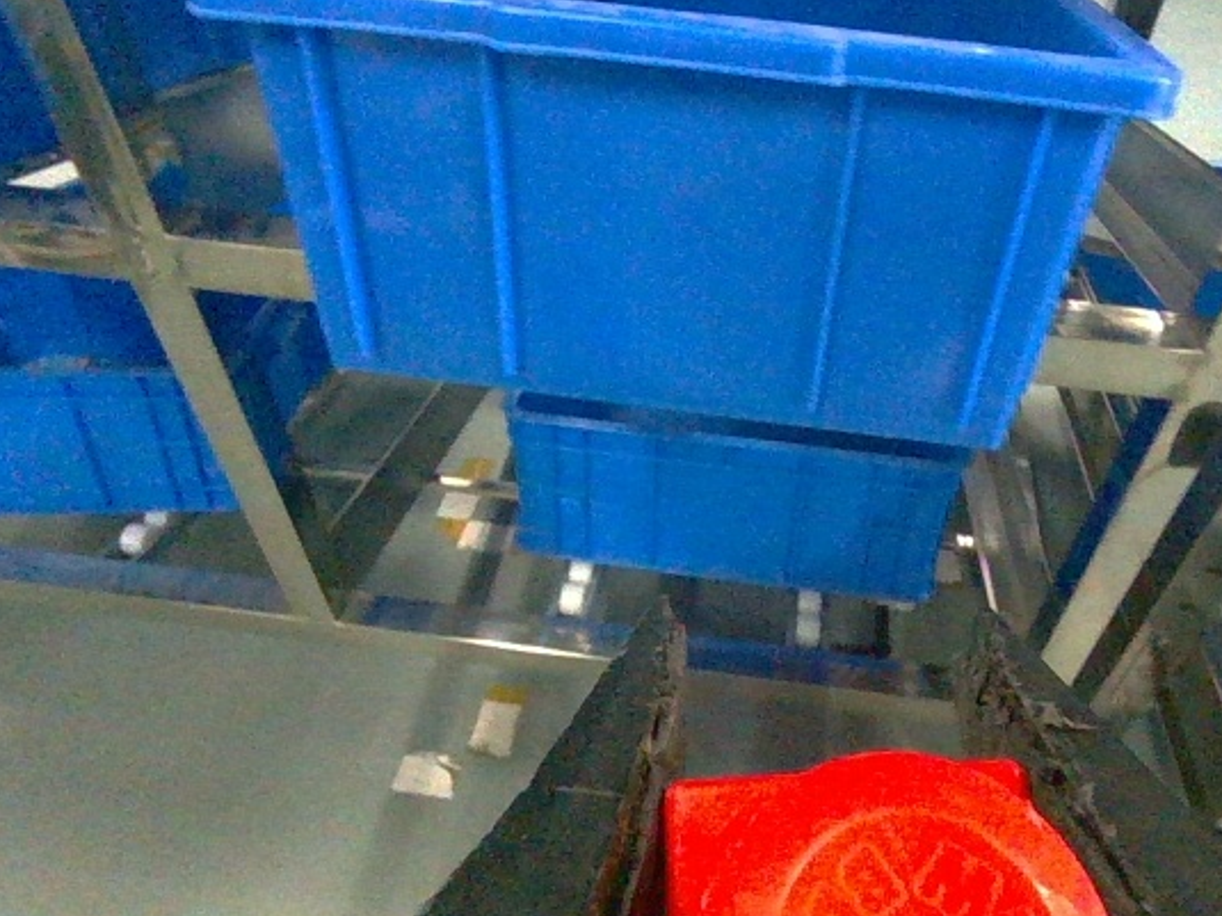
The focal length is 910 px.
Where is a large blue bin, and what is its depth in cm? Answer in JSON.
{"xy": [679, 177], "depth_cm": 34.5}
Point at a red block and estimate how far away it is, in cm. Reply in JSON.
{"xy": [869, 862], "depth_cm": 6.5}
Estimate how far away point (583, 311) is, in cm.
38.8
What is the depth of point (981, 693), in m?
0.09
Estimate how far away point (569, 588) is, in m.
0.89
